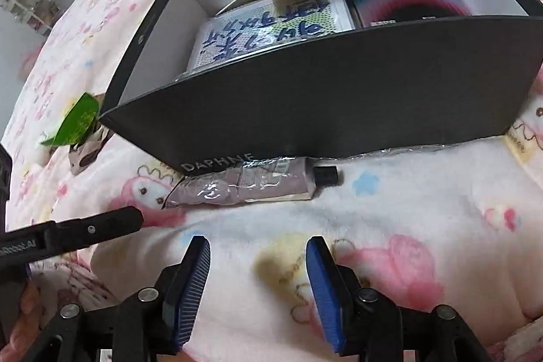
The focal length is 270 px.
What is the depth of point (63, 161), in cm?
38.8
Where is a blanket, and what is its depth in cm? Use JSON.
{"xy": [415, 205], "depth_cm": 14.8}
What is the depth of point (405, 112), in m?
0.138
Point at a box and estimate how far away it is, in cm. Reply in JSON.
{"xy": [327, 103], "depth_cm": 14.1}
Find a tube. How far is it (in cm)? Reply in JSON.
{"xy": [252, 184], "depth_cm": 20.1}
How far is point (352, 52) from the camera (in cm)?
10.8
